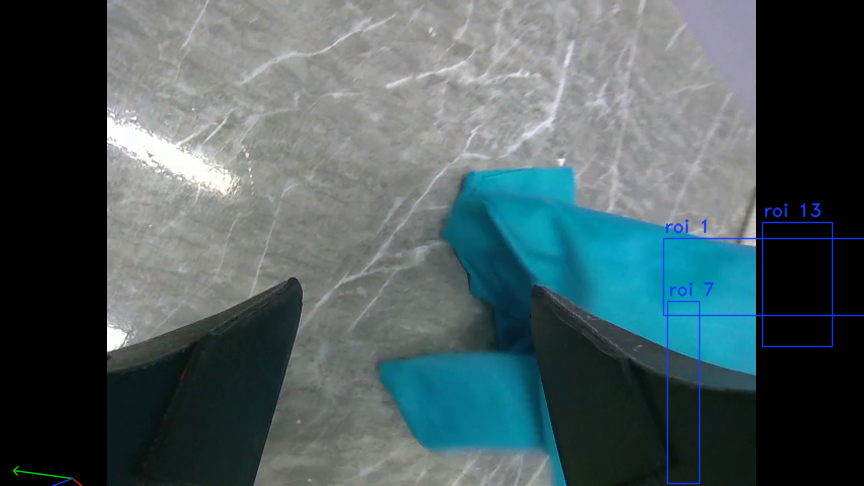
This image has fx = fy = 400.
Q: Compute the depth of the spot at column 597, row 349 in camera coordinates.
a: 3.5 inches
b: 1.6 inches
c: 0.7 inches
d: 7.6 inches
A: a
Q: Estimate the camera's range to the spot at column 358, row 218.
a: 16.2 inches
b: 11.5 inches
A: b
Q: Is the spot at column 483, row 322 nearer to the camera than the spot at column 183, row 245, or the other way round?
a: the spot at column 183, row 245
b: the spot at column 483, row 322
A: a
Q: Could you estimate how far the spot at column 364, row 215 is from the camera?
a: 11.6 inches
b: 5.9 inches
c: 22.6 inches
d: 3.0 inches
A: a
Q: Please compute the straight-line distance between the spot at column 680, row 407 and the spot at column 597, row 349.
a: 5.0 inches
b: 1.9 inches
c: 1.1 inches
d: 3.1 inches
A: c
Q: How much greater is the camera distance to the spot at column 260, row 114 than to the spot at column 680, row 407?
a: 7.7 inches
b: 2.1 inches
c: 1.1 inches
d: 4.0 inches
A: a
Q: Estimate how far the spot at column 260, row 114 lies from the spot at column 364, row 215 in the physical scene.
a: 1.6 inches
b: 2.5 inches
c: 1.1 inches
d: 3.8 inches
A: d
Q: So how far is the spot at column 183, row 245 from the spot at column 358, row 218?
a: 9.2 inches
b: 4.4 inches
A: b
